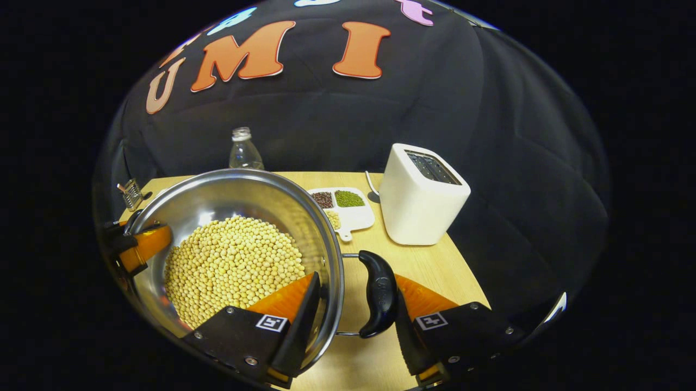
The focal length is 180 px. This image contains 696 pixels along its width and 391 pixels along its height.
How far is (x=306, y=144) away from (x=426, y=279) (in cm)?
56.2

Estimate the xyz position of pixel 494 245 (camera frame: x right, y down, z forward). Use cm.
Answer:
(63.4, 22.4, 53.5)

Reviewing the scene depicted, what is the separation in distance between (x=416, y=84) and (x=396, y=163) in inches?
16.62

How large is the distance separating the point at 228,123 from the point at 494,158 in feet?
3.305

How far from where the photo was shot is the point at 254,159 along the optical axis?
0.248 metres

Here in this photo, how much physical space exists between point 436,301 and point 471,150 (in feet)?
2.463

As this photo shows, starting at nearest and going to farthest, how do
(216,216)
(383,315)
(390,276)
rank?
(383,315)
(390,276)
(216,216)

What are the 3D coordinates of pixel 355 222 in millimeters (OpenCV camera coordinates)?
(13, 53, 360)

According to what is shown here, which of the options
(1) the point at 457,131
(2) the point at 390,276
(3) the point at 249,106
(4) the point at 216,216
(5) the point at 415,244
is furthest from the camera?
(1) the point at 457,131

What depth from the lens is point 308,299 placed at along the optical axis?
0.307 feet

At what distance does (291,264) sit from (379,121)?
1.861 feet

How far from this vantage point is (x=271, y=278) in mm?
160

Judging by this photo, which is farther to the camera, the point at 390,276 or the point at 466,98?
the point at 466,98

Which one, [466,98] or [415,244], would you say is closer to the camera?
[415,244]

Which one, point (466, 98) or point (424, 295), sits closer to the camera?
point (424, 295)

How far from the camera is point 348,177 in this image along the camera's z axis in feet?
1.837

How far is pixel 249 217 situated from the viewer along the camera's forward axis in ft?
0.716

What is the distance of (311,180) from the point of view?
1.719 feet

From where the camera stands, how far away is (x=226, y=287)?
0.443 ft

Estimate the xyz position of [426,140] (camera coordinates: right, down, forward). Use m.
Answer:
(0.307, -0.270, 0.608)

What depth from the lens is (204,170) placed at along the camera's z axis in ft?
1.632

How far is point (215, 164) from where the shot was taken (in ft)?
1.656

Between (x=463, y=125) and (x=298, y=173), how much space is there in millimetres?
699
